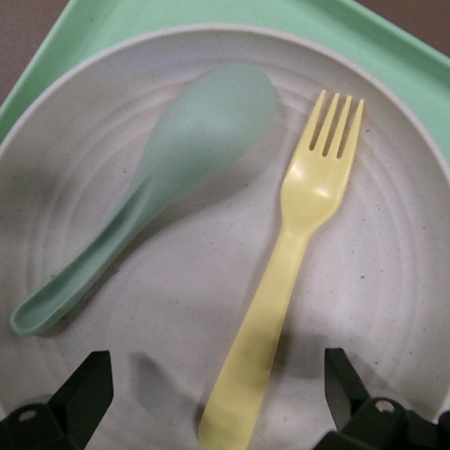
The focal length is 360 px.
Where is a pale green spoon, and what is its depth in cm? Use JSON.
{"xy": [185, 159], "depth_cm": 14.3}
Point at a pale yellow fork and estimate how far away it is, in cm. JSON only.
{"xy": [302, 234], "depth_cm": 15.2}
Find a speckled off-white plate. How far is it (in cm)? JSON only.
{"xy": [391, 280], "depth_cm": 15.4}
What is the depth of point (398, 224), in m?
0.153
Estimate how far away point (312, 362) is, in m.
0.156
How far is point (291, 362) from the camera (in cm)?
15.6
